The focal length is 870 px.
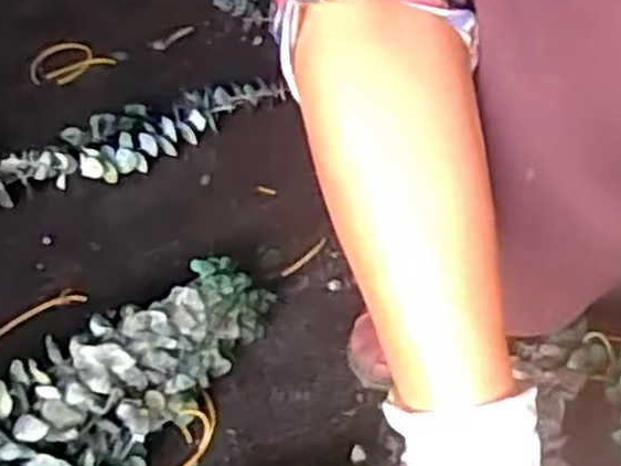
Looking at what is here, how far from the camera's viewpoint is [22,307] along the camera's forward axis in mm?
702

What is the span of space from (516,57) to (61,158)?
1.667ft

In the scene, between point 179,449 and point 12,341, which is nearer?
point 179,449

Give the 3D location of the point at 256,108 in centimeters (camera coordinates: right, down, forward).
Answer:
(-4.7, -11.4, 82.0)

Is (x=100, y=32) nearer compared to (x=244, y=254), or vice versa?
(x=244, y=254)

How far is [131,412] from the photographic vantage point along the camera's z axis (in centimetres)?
55.2

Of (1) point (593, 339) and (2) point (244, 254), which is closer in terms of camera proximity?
(1) point (593, 339)

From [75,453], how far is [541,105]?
13.39 inches

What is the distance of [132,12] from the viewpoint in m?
0.985

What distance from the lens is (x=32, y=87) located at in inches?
36.47

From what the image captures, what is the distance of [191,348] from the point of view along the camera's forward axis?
1.944 feet

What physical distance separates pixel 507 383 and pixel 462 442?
0.097ft

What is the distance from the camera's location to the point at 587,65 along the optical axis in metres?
0.347

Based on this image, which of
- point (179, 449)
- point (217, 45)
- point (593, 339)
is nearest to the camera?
point (593, 339)

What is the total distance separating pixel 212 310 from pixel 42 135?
33.4 centimetres

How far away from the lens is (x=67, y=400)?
0.552 meters

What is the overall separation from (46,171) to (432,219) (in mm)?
505

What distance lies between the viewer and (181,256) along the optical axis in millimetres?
706

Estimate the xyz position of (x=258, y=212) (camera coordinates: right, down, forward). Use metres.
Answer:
(-0.040, -0.016, 0.714)

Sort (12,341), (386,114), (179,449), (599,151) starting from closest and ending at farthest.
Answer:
(386,114), (599,151), (179,449), (12,341)

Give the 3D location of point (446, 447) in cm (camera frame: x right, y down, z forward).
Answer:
(5.5, 8.7, 34.9)

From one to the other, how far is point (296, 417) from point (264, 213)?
0.635 feet

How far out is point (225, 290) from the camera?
622mm
